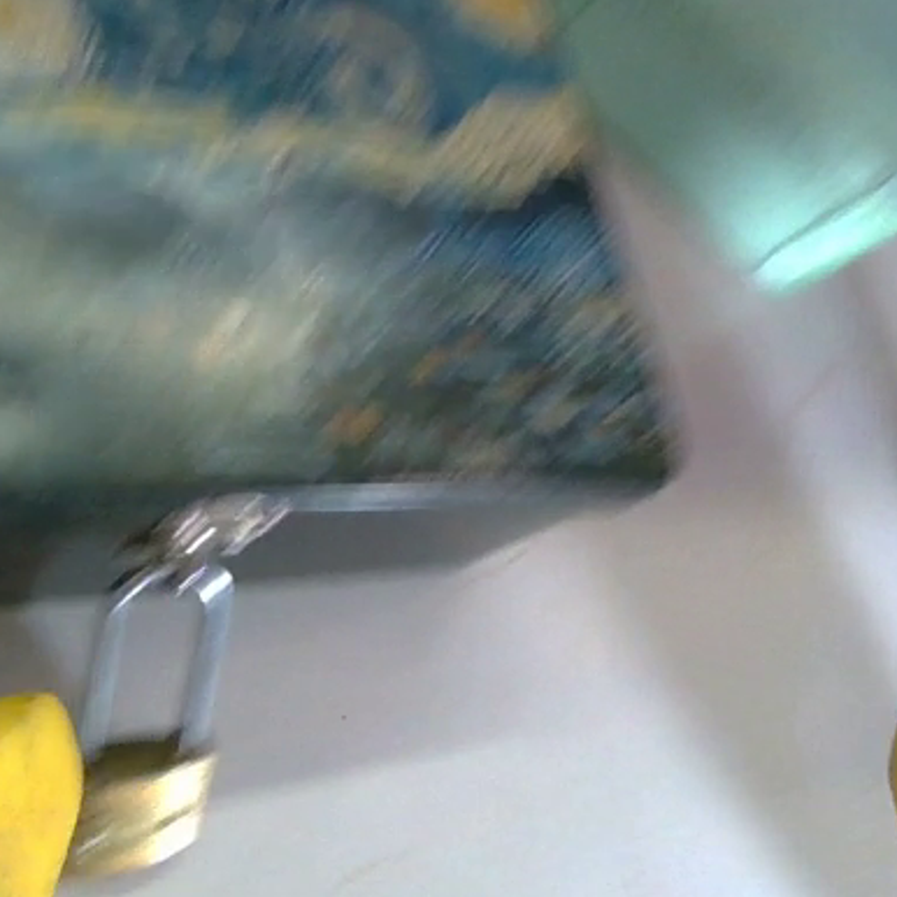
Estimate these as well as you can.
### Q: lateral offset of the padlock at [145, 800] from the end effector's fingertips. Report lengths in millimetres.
69 millimetres to the left

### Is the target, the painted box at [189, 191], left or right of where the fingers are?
left

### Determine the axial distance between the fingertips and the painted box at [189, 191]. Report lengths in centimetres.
10.2 centimetres

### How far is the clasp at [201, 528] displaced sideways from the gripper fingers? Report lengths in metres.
0.049 metres to the left

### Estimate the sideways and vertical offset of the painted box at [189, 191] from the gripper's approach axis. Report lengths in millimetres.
56 millimetres to the left, then 30 millimetres up

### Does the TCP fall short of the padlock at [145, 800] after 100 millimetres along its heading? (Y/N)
N

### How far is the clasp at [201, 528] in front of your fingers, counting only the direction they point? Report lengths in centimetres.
6.3 centimetres

